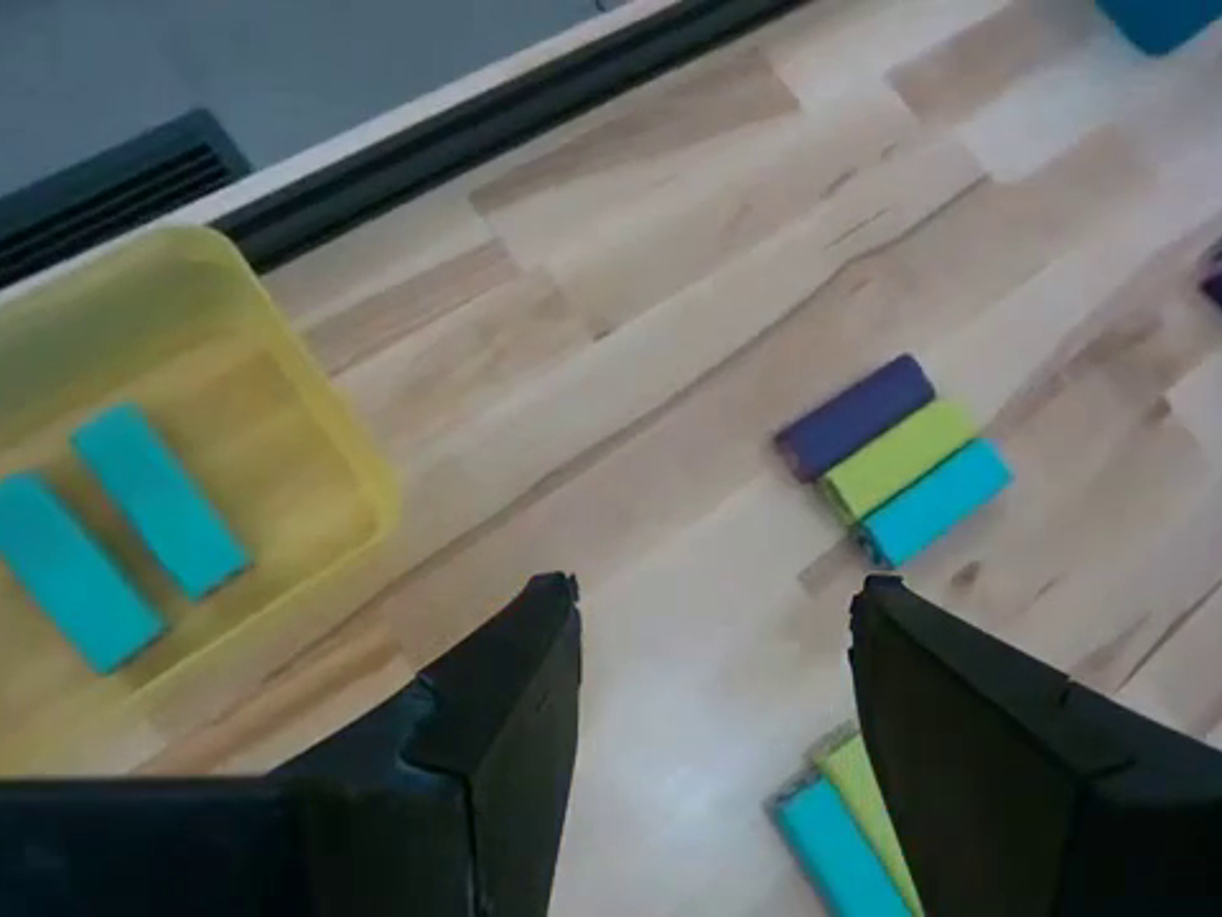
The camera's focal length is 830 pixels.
[request] What would the cyan block near <146, 482> measure tip to tip?
[reply] 76 mm.
[request] From the cyan block near <146, 482>, how far is the yellow-green block near <927, 436>?
[reply] 316 mm.
[request] Nearer to camera: the yellow-green block near <927, 436>, or the cyan block near <146, 482>?
[reply] The cyan block.
